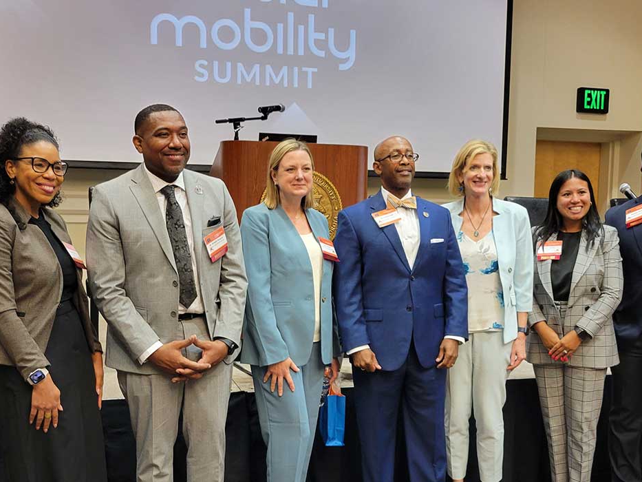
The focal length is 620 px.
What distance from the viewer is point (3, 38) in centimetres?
481

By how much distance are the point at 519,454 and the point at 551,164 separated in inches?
174

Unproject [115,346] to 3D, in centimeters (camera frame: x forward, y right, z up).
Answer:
(205, -67, -34)

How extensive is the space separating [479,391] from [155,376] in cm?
129

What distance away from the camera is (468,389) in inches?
99.7

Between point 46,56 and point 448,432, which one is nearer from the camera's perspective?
point 448,432

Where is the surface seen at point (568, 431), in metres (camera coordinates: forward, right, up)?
(2.65, 1.07, -0.82)

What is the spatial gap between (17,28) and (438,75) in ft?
11.9

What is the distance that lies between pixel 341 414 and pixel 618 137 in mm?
5531

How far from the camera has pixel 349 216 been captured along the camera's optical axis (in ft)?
7.97

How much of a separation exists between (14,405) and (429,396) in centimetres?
144

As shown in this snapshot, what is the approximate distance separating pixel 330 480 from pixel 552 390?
1.07 metres

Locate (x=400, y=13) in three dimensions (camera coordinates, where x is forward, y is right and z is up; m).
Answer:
(5.77, 0.74, 2.12)

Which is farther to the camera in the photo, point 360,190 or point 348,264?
point 360,190

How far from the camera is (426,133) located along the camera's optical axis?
19.5 ft

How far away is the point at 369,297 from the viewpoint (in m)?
2.38

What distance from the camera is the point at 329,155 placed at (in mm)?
3139

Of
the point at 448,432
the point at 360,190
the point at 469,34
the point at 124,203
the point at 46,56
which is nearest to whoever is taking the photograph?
the point at 124,203

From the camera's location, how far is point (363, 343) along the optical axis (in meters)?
2.32

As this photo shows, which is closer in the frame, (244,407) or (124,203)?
(124,203)

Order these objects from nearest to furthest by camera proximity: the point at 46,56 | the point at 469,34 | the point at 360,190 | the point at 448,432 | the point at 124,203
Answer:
the point at 124,203 < the point at 448,432 < the point at 360,190 < the point at 46,56 < the point at 469,34

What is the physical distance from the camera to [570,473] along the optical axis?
104 inches

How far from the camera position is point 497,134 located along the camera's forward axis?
6.10m
